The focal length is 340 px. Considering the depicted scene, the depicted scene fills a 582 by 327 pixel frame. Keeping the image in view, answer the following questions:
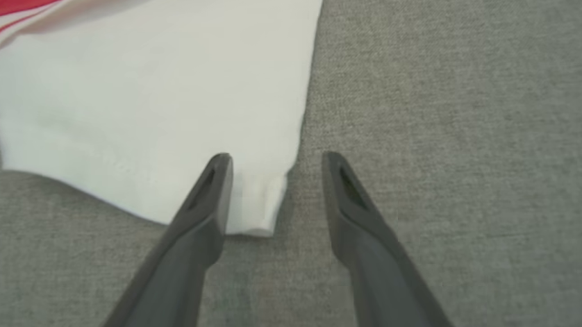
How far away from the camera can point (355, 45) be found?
0.125m

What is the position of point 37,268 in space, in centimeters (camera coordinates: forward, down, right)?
(10.5, 3.4, -8.1)

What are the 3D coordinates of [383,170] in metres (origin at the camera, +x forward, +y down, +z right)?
(0.107, 0.002, 0.028)

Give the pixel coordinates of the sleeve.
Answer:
(133, 87)

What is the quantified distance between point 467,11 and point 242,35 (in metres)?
0.085

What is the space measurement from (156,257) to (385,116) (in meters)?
0.081

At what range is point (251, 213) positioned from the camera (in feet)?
0.337

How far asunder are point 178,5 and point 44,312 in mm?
120

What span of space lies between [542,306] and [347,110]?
2.89 inches

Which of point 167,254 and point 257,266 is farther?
point 257,266

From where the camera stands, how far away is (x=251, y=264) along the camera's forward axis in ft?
0.329

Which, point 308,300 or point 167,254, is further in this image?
point 308,300

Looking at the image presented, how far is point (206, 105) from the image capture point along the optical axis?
0.400 ft

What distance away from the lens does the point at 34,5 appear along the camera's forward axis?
0.136 meters

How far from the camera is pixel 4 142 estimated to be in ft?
0.350

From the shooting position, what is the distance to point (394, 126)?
4.42 inches

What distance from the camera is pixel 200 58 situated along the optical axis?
0.128m
